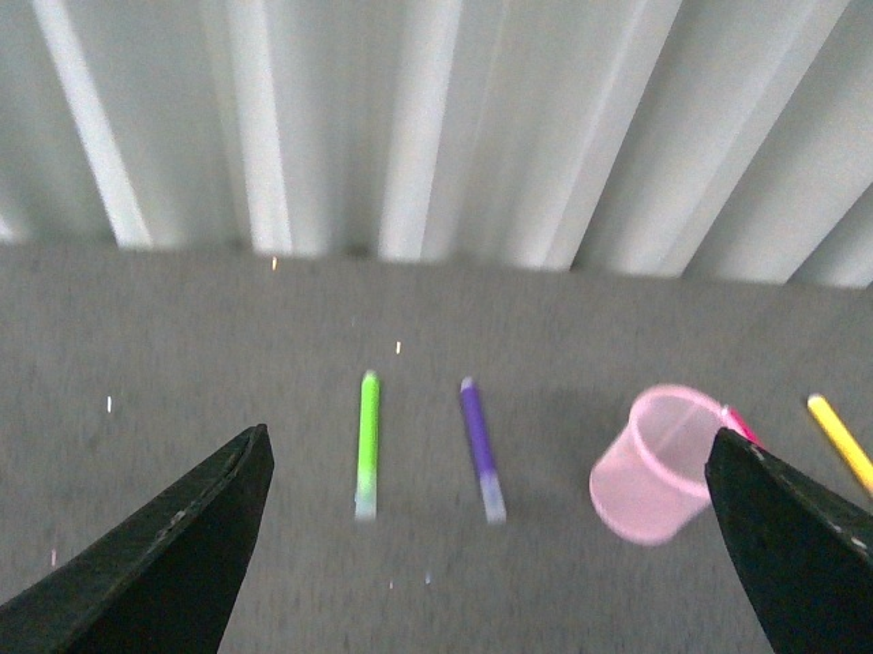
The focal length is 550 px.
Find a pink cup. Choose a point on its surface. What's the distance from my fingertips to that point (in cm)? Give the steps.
Where the fingertips would meet: pixel (483, 449), depth ≈ 10.2 cm
Pink cup: pixel (647, 484), depth ≈ 38.3 cm
Ahead = object depth − fingertip depth = 38.3 − 10.2 = 28.1 cm
Right of the fingertips ≈ 14.1 cm
Down from the fingertips ≈ 8.5 cm
Straight-line distance = √(ahead² + right² + down²) = √(28.1² + 14.1² + 8.5²) = 32.6 cm
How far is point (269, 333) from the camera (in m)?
0.533
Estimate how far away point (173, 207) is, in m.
0.587
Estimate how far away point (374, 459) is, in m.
0.445
